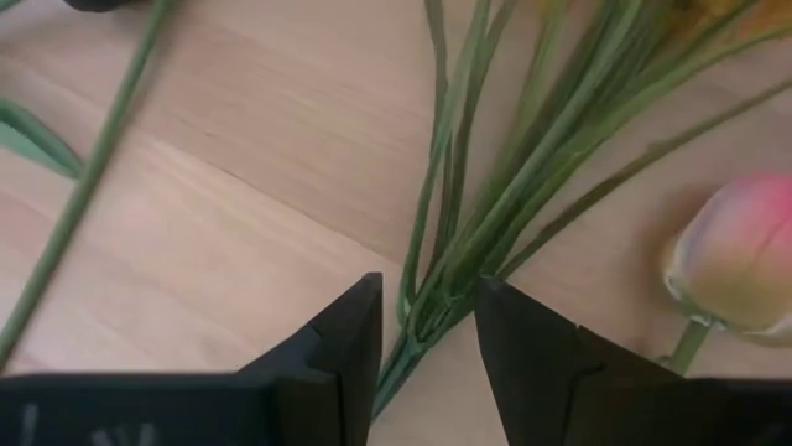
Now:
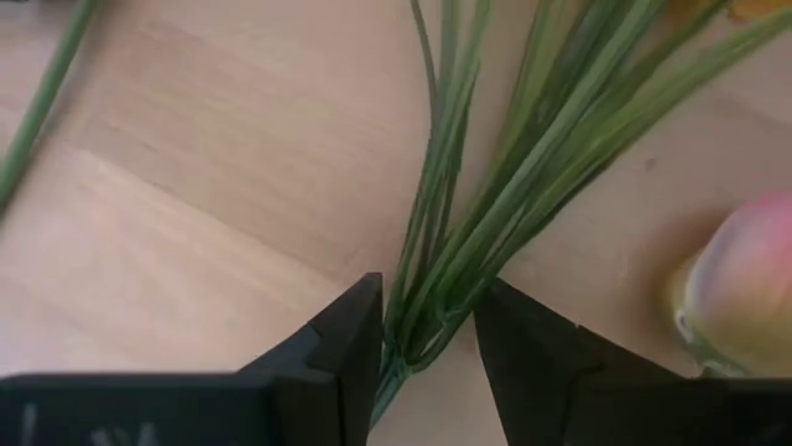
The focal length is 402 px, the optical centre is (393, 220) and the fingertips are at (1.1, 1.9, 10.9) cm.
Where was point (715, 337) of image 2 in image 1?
[699, 295]
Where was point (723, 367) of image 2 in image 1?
[705, 320]
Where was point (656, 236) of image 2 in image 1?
[653, 209]
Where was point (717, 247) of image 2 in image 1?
[702, 218]
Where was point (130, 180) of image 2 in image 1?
[196, 163]
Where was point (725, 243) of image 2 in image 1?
[710, 214]
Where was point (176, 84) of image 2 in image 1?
[232, 80]
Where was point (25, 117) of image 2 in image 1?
[109, 110]
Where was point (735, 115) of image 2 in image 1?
[727, 103]
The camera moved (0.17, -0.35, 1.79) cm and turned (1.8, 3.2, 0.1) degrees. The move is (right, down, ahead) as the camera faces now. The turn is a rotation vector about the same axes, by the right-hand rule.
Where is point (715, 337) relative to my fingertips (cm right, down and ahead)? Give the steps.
Match in image 1: (699, 295)
Lens distortion: small
Without the rotation = (699, 295) rotated by (-1.8, -3.2, -0.1) degrees = (667, 304)
Parallax in x = 667 - 715 = -48 px
Pixels from centre = 667 - 393 = 274 px
Depth = (focal length * move right - pixels from centre * move ahead) / parallax = (402 * 0.17 - 274 * 1.79) / (-48) = (68.34 - 490.46) / (-48) = -422.12 / (-48) = 8.8 cm
Right of the camera: about 7.2 cm
Down from the camera: about 2.6 cm
From the fingertips = (right, down, depth) - fingertips = (7.2, 2.6, 8.8) - (1.1, 1.9, 10.9) = (6.1, 0.7, -2.1) cm
If I closed now, would that point be between the fingertips? no
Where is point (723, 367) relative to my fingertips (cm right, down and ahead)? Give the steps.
Match in image 1: (705, 320)
Lens distortion: small
Without the rotation = (705, 320) rotated by (-1.8, -3.2, -0.1) degrees = (673, 329)
Parallax in x = 673 - 723 = -50 px
Pixels from centre = 673 - 393 = 280 px
Depth = (focal length * move right - pixels from centre * move ahead) / parallax = (402 * 0.17 - 280 * 1.79) / (-50) = (68.34 - 501.2) / (-50) = -432.86 / (-50) = 8.7 cm
Right of the camera = (x - centre x) * depth / focal length = (723 - 393) * 8.7 / 402 = 7.1 cm
Down from the camera = (y - centre y) * depth / focal length = (367 - 220) * 8.7 / 402 = 3.2 cm
From the fingertips = (right, down, depth) - fingertips = (7.1, 3.2, 8.7) - (1.1, 1.9, 10.9) = (6.0, 1.3, -2.2) cm
If I closed now, would that point be between the fingertips? no
